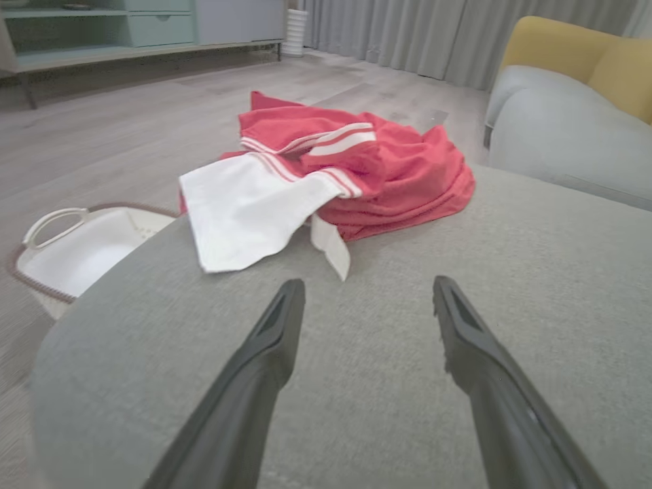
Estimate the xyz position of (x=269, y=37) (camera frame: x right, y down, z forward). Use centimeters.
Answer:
(-43.3, -160.2, 267.4)

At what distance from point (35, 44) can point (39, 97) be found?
0.833 feet

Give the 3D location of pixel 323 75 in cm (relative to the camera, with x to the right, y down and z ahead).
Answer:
(-1.4, -136.3, 273.3)

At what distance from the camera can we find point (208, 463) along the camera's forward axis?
2.16 inches

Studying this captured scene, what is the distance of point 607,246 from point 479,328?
0.32 metres

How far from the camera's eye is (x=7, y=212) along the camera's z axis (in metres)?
0.93

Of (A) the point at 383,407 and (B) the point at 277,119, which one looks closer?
(A) the point at 383,407

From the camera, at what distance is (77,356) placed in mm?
203

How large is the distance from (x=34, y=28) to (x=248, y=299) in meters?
1.86

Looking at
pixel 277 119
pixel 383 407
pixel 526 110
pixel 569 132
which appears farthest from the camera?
pixel 526 110

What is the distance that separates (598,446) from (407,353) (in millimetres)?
115

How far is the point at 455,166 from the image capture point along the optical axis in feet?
1.21

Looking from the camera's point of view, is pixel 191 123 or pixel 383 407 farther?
pixel 191 123

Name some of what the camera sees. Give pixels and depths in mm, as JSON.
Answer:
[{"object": "garment", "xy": [373, 177], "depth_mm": 255}]

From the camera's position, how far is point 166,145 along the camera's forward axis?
1.34 meters

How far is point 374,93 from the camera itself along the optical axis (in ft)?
7.97

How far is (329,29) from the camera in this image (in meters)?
3.60

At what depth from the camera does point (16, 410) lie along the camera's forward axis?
522mm
